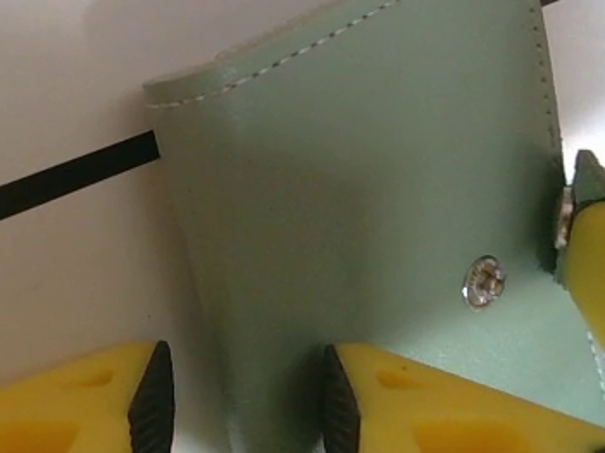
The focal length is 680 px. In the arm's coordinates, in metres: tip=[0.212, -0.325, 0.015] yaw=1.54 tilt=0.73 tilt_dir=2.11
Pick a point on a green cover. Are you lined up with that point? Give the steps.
Green cover: pixel (361, 152)
Spot straight below the gripper: (246, 374)
Error right in the image ≈ 0.011 m
Error up in the image ≈ 0.031 m
Image right, in the arm's axes = (cos(yaw), sin(yaw)) = (cos(1.54), sin(1.54)) = (0.031, 1.000)
Image up, in the arm's axes = (-sin(yaw), cos(yaw)) = (-1.000, 0.031)
Move = error right * image right + error up * image up = 0.011 * (0.031, 1.000) + 0.031 * (-1.000, 0.031) = (-0.031, 0.012) m
Goal = tip + move = (0.212, -0.325) + (-0.031, 0.012) = (0.181, -0.313) m
Distance to move = sqrt((-0.031)^2 + 0.012^2) = 0.033 m
Lined up (within 0.02 m)? 0.033 >= 0.02, so no
